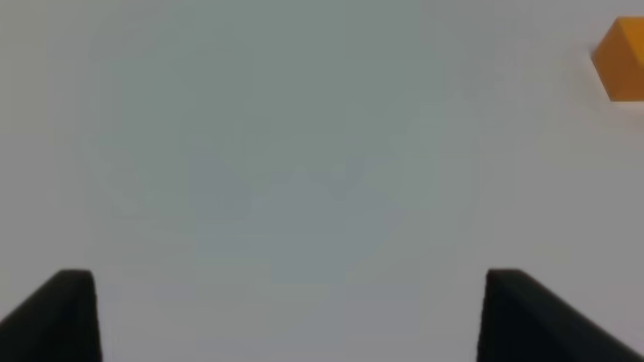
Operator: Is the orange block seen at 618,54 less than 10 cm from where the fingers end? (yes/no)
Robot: no
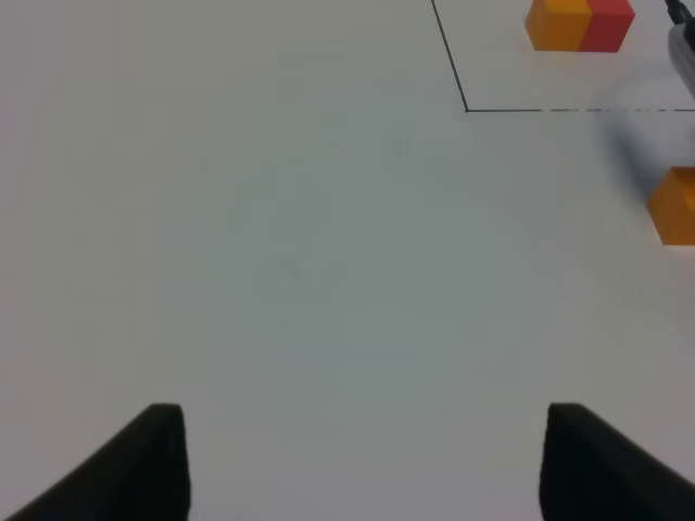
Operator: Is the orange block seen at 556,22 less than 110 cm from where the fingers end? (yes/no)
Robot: yes
